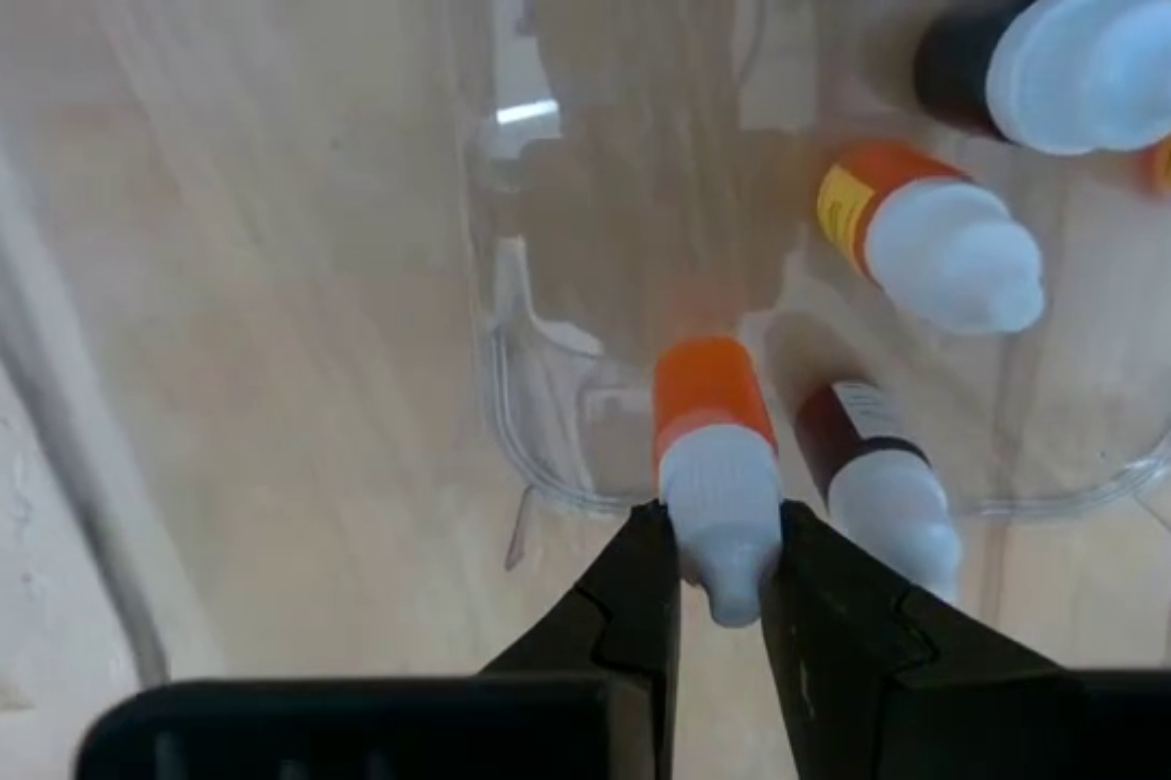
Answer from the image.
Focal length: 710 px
If the image were cropped to keep only x >= width / 2, would the white cap at (950, 250) be cut out? Format: JSON Answer: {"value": "no"}
Cutting the photo along a vertical line between the small orange bottle at (714, 434) and the white cap at (950, 250), which half, left or right, would the small orange bottle at (714, 434) end up in? Format: JSON Answer: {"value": "left"}
A graduated filter darkens the photo progressively toward its top edge. Which of the white cap at (950, 250) or the small orange bottle at (714, 434) gets darkened more? Format: JSON Answer: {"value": "the white cap"}
